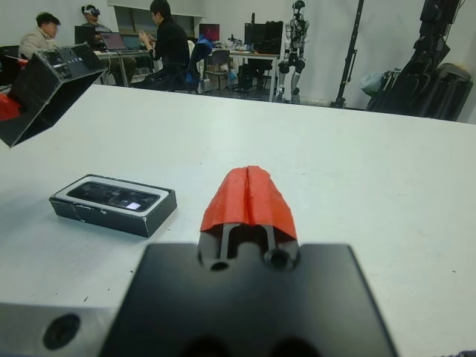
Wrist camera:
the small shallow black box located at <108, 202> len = 10.6 cm
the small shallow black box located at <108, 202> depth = 20.1 cm
